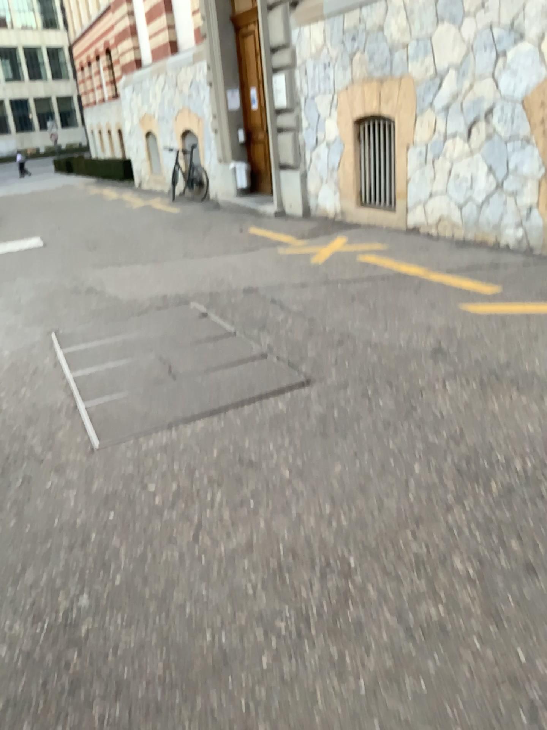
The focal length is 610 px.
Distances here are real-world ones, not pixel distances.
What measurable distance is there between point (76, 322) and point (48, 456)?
2164 mm

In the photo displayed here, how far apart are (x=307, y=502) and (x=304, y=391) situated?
975mm

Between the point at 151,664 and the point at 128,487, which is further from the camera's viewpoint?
the point at 128,487

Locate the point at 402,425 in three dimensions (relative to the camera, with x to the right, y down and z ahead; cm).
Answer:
(57, 30, 268)

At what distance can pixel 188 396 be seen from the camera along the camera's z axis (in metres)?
3.27

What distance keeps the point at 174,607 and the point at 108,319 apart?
3.31 m

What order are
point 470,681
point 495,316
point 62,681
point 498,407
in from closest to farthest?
point 470,681
point 62,681
point 498,407
point 495,316

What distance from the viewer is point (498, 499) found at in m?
2.12

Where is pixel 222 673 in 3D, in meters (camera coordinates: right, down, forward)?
(-0.13, 0.83, 1.60)

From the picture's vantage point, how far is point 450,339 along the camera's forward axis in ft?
11.6

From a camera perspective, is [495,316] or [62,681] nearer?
[62,681]

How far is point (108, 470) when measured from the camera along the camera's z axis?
8.73 ft

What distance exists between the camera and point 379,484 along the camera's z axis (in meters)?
2.29

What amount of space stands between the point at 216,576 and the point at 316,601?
0.35m

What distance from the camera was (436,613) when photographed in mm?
1680

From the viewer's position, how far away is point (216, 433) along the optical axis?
2842 mm

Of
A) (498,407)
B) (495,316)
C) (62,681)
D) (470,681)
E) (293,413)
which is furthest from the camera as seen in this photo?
(495,316)

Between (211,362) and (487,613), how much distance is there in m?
2.35

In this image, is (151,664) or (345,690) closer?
(345,690)

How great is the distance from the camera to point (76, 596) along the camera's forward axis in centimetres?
195

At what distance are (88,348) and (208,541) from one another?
2.46 m

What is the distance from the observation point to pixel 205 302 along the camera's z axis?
4.95 metres

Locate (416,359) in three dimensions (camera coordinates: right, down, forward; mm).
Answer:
(788, 13, 3342)
